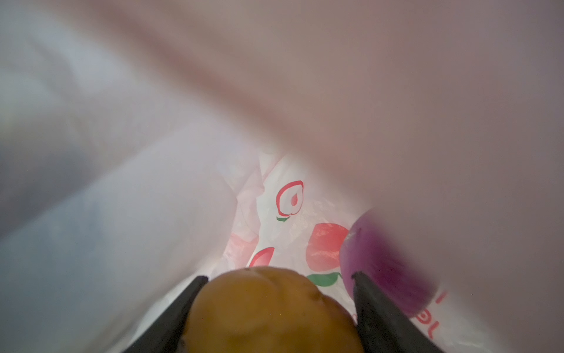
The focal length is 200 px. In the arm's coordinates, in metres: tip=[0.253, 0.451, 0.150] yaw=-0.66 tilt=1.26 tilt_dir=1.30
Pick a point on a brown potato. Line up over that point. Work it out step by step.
Brown potato: pixel (268, 308)
Where the gripper would land: (276, 283)
Gap right in the picture ~ 0.014 m (measured in the arm's xy plane; from this camera angle, the point appears left of the landing spot)
Gap up in the picture ~ -0.010 m
Picture right, in the arm's axes = (cos(yaw), sin(yaw)) = (cos(-0.66), sin(-0.66)) = (0.790, -0.613)
Picture up, in the arm's axes = (-sin(yaw), cos(yaw)) = (0.613, 0.790)
Move = gap right * picture right + gap up * picture up = 0.014 * (0.790, -0.613) + (-0.010) * (0.613, 0.790) = (0.005, -0.016) m
Target = tip + move = (0.253, 0.451) + (0.005, -0.016) = (0.258, 0.435) m
Distance to move = sqrt(0.005**2 + (-0.016)**2) = 0.017 m
Lined up already (within 0.02 m)? 0.017 < 0.02, so yes
